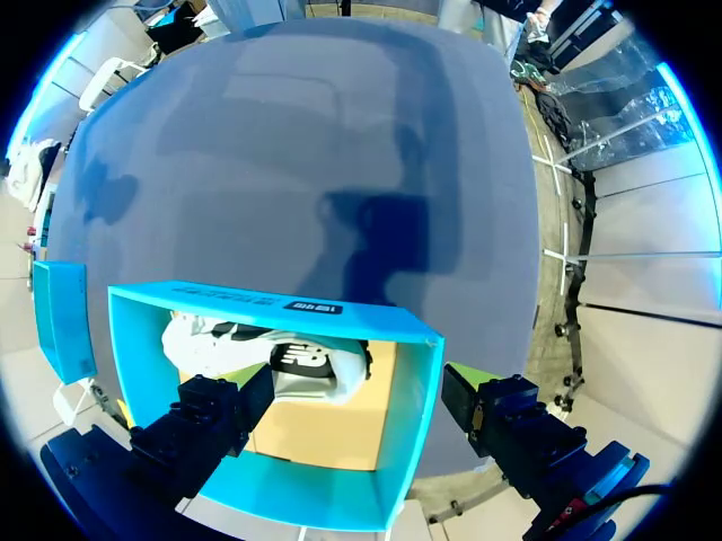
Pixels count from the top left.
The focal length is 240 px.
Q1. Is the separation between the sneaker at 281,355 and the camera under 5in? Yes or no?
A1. no

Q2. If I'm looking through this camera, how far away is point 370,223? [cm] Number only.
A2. 31.0

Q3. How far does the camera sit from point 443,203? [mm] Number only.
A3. 313

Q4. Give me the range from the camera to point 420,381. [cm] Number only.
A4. 19.7

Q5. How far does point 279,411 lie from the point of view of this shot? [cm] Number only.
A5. 30.5

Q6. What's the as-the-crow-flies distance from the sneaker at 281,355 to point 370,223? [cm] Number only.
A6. 20.2

